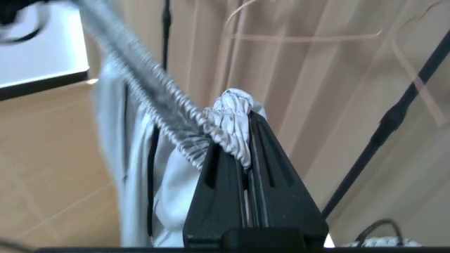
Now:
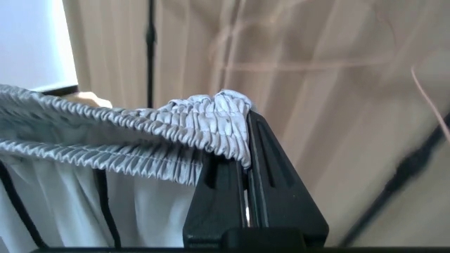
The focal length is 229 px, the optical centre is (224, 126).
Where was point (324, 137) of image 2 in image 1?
[324, 112]
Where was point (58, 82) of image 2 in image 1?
[70, 68]
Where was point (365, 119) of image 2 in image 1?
[361, 94]
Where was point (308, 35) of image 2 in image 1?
[310, 17]
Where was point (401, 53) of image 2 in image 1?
[392, 32]
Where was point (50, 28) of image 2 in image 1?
[65, 15]
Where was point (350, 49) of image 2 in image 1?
[347, 29]
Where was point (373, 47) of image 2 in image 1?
[368, 26]
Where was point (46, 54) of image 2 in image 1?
[60, 41]
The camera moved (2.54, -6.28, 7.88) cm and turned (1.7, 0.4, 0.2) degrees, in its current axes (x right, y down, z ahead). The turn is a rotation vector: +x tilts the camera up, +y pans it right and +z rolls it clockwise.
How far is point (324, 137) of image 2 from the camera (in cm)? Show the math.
In image 1: (324, 112)
Lens distortion: small
With the camera's turn undone = (324, 112) rotated by (-1.7, -0.4, -0.2) degrees = (322, 118)
Shift in y = 118 - 137 = -19 px
Pixels from centre = 118 - 126 = -8 px
Depth = (focal length * move down - pixels from centre * move ahead) / shift = (229 * (-6.28) - (-8) * 7.88) / (-19) = (-1438.12 - (-63.04)) / (-19) = -1375.08 / (-19) = 72.4 cm
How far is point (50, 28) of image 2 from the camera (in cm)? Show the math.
In image 1: (65, 15)
Lens distortion: small
With the camera's turn undone = (65, 15) rotated by (-1.7, -0.4, -0.2) degrees = (64, 23)
Shift in x = 64 - 50 = 14 px
Pixels from centre = 64 - 224 = -160 px
Depth = (focal length * move right - pixels from centre * move ahead) / shift = (229 * 2.54 - (-160) * 7.88) / 14 = (581.66 - (-1260.8)) / 14 = 1842.46 / 14 = 131.6 cm
